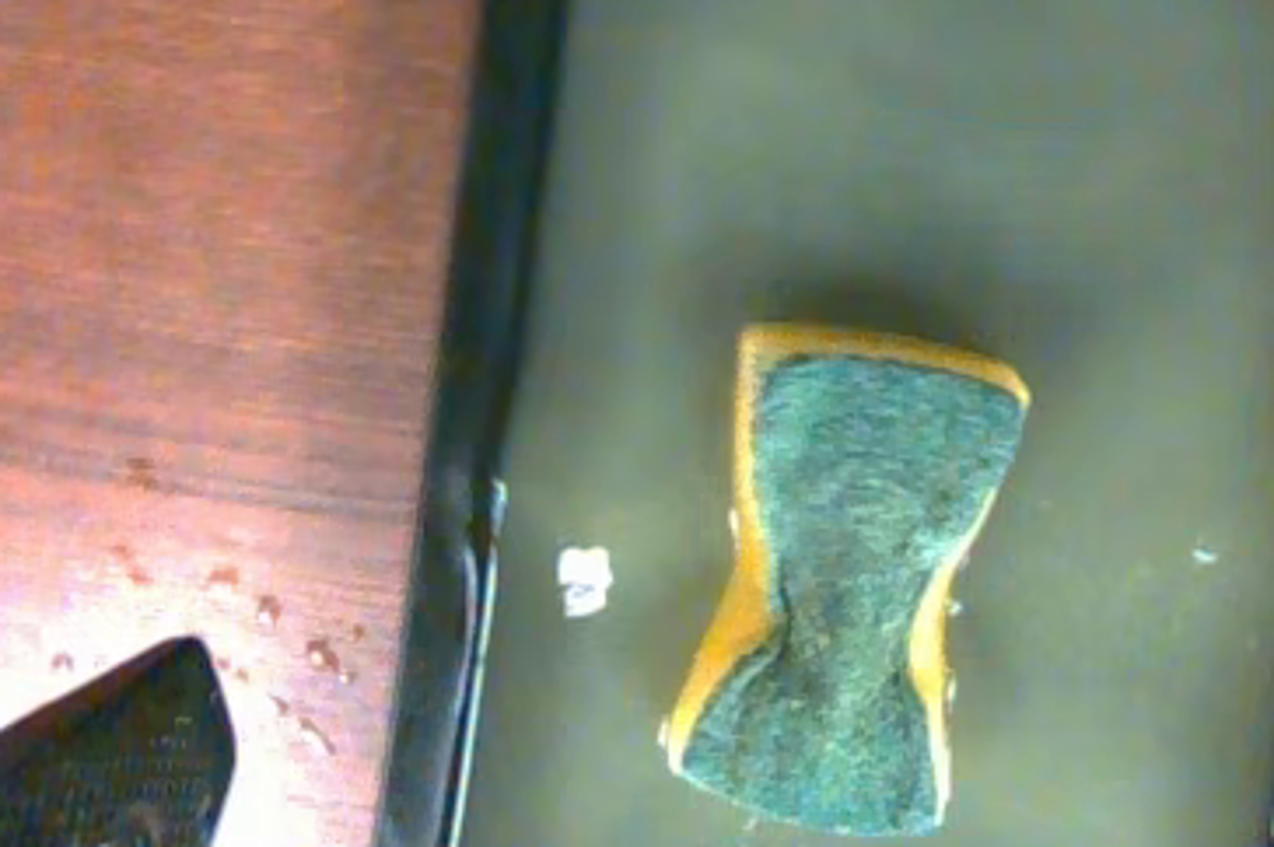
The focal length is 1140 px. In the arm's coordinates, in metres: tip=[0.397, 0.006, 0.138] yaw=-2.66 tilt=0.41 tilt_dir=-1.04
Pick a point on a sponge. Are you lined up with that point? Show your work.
Sponge: pixel (880, 418)
Going straight down, the gripper lands at: (801, 441)
Error right in the image ≈ 0.015 m
Error up in the image ≈ 0.005 m
Image right, in the arm's axes = (cos(yaw), sin(yaw)) = (cos(-2.66), sin(-2.66)) = (-0.886, -0.463)
Image up, in the arm's axes = (-sin(yaw), cos(yaw)) = (0.463, -0.886)
Move = error right × image right + error up × image up = 0.015 × (-0.886, -0.463) + 0.005 × (0.463, -0.886) = (-0.011, -0.011) m
New position = tip + move = (0.397, 0.006) + (-0.011, -0.011) = (0.386, -0.005) m
Length of the move = √((-0.011)² + (-0.011)²) = 0.016 m
Lined up (within 0.02 m)? 0.016 < 0.02, so yes
